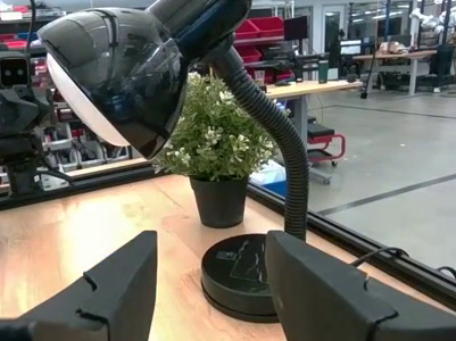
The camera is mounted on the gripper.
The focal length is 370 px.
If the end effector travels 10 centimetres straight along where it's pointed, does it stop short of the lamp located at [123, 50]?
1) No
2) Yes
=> 2
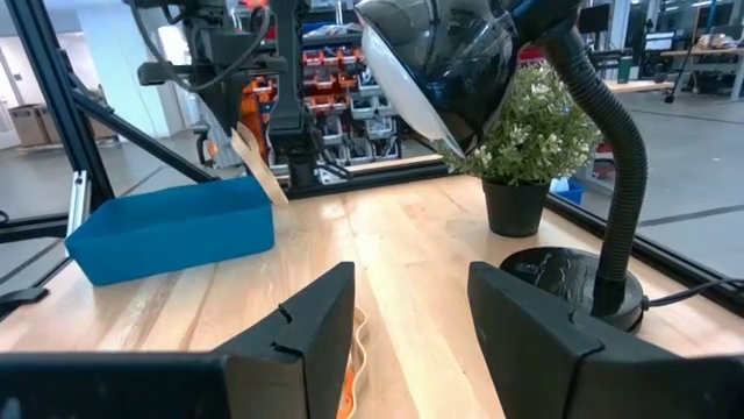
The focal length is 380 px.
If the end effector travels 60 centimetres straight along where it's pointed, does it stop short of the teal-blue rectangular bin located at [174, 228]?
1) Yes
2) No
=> 2
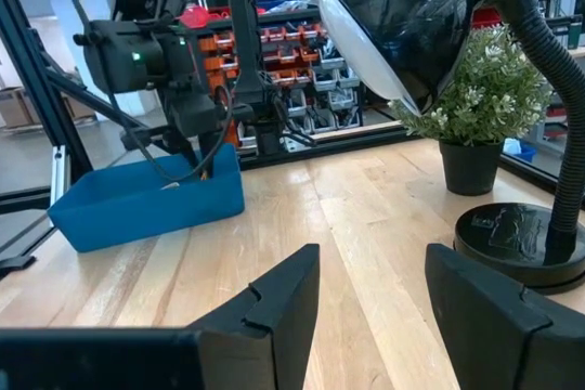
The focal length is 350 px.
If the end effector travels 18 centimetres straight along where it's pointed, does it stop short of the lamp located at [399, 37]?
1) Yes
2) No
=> 2
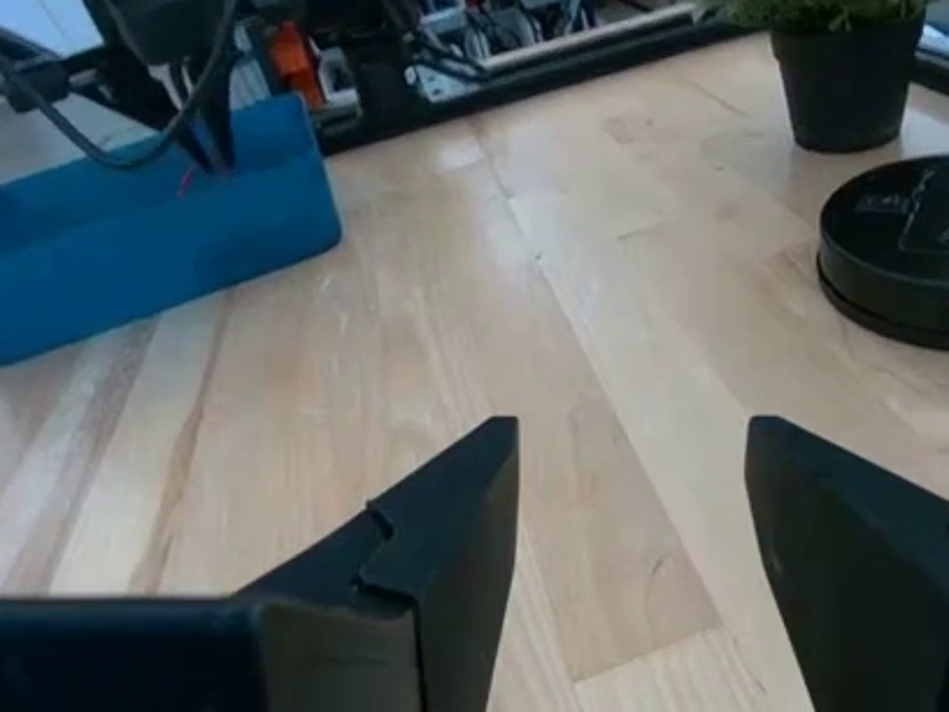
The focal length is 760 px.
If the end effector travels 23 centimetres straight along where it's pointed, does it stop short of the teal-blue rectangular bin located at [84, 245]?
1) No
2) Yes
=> 2
